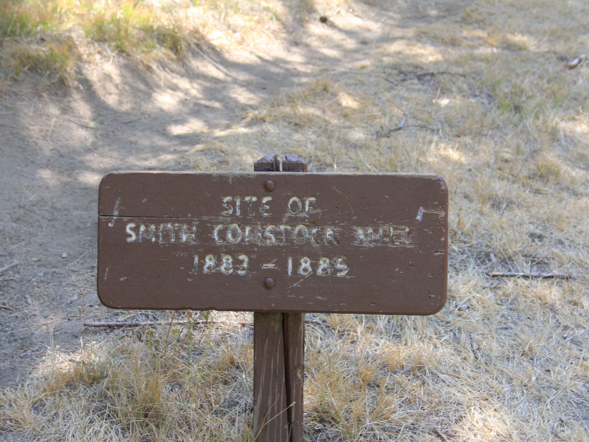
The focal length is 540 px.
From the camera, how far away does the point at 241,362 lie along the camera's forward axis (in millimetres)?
2707

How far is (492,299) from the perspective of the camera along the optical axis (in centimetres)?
333

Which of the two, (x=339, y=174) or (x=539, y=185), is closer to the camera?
(x=339, y=174)

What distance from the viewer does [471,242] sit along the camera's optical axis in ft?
12.5

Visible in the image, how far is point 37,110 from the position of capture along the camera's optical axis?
5209mm

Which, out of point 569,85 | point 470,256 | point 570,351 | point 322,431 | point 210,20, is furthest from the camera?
point 210,20

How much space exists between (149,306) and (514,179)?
3726 mm

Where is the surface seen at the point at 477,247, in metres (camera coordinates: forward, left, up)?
(3.79, -1.29, -0.19)

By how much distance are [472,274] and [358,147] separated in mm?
1837

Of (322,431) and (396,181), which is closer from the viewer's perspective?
(396,181)

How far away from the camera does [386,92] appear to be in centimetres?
611

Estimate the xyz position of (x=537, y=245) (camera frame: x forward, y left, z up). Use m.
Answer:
(3.82, -1.73, -0.17)

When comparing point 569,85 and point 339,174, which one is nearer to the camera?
point 339,174

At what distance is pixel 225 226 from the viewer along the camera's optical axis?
5.51ft

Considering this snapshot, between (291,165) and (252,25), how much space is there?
663cm

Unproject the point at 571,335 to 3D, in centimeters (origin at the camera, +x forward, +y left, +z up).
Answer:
(307, -159, -65)

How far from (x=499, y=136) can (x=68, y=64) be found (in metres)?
4.34

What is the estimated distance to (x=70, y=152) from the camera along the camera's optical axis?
16.4 feet

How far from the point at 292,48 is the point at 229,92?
1892 mm

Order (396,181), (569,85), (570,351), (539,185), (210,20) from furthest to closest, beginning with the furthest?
1. (210,20)
2. (569,85)
3. (539,185)
4. (570,351)
5. (396,181)

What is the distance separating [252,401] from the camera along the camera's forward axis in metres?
2.53

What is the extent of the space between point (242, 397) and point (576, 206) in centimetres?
322

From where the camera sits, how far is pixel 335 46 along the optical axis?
26.4ft
